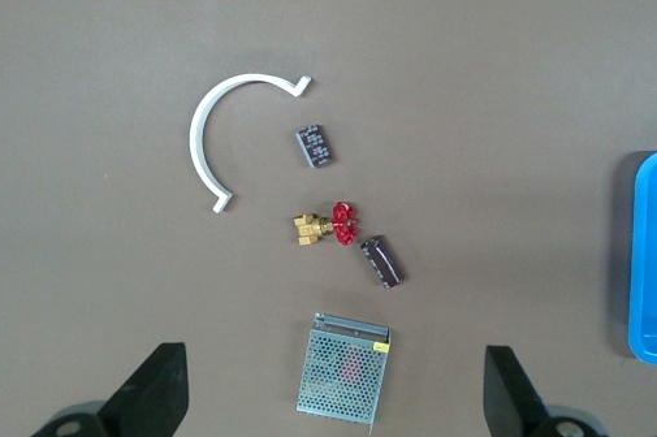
How far is it, along the gripper's heading, from the fingertips to the red valve seen at (344, 221), in centimeters?
About 42.7cm
Would the tool's pointing direction hit within 1.2cm of the red valve seen at (344, 221)? Yes or no?
No
